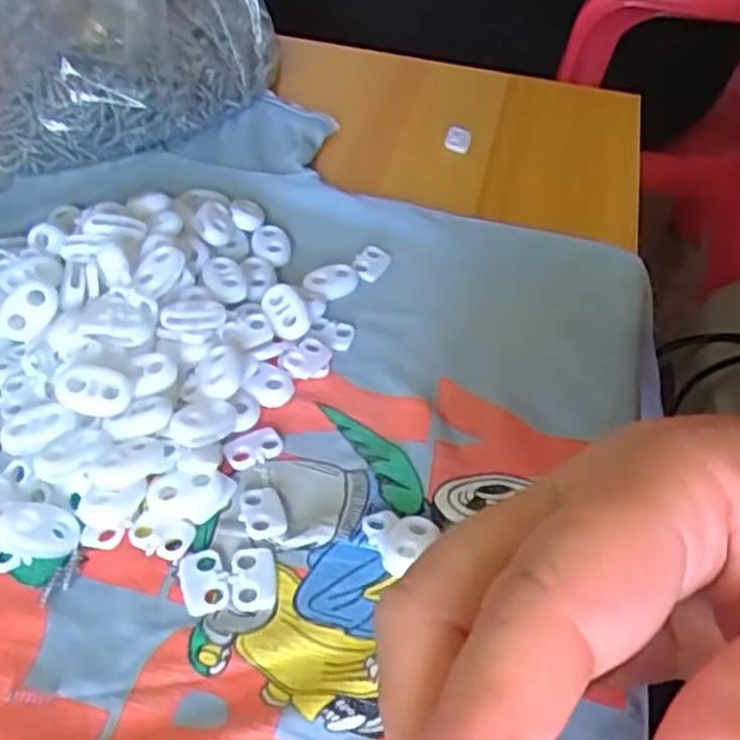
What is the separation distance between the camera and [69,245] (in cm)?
27.3

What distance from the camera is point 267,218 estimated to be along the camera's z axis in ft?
1.091

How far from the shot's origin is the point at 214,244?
0.983 ft

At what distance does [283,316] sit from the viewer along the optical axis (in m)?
0.274

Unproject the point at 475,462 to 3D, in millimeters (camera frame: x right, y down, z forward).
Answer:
(34, 30, 247)

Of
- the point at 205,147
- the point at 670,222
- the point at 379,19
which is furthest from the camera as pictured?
the point at 670,222

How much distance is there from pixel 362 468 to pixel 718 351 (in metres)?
0.502

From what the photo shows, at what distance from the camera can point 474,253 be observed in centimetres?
32.1

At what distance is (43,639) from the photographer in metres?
0.201

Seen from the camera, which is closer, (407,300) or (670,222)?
(407,300)

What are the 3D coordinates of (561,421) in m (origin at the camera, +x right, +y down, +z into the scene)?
(0.066, 0.018, 0.262)

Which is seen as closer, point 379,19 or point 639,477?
point 639,477

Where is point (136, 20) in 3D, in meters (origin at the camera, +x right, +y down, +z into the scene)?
(-0.101, -0.151, 0.328)

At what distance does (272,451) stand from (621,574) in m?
0.151

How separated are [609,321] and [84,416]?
0.195m

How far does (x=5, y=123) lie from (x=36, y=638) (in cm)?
23.3

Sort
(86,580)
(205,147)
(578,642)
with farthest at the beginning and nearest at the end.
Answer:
(205,147) → (86,580) → (578,642)

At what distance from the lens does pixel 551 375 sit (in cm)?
27.8

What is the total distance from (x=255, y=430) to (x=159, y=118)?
0.168m

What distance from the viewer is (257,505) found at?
229 millimetres

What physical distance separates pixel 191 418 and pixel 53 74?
0.182 metres

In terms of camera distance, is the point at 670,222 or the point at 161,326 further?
the point at 670,222

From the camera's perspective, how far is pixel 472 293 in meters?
0.306
